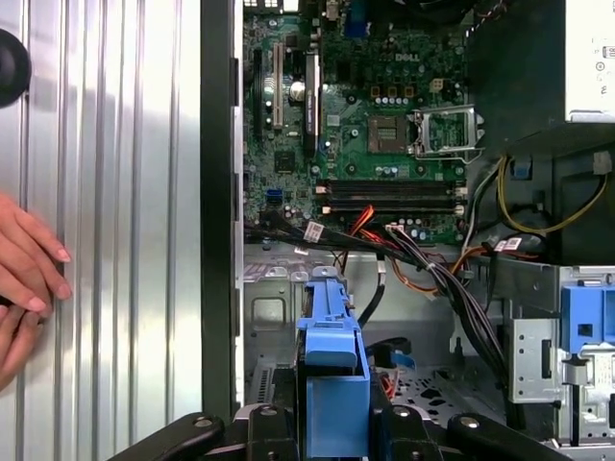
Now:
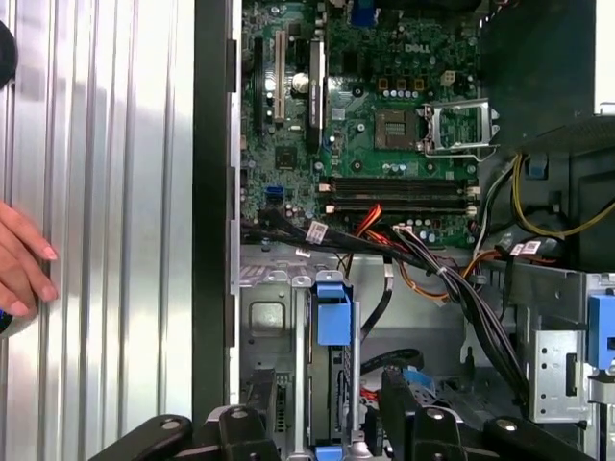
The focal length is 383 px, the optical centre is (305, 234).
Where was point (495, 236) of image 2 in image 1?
[482, 234]
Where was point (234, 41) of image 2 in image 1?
[236, 60]
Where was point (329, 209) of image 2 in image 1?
[325, 210]
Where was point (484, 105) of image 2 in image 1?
[470, 110]
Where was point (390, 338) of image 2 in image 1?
[385, 330]
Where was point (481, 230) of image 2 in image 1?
[469, 228]
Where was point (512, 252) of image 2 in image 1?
[496, 248]
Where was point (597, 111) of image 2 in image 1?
[568, 119]
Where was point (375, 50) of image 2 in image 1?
[367, 59]
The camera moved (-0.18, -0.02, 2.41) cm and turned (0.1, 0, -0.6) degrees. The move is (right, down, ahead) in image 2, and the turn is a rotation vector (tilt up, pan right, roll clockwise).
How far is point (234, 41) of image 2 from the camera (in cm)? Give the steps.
Same point in image 1: (236, 60)
Lens distortion: small
With the camera's turn undone = (236, 60) rotated by (-0.1, 0, 0.6) degrees = (238, 60)
Disparity in y = 60 - 41 = 19 px
Pixels from centre = 60 - 234 = -174 px
Depth = (focal length * move down - pixels from centre * move ahead) / disparity = (383 * (-0.02) - (-174) * 2.41) / 19 = (-7.66 - (-419.34)) / 19 = 411.68 / 19 = 21.7 cm
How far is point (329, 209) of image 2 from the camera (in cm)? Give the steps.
Same point in image 1: (325, 210)
Lens distortion: small
With the camera's turn undone = (325, 210) rotated by (-0.1, 0, 0.6) degrees = (325, 211)
Disparity in x = 325 - 329 = -4 px, too small to triangulate
Depth ≈ 35.8 cm
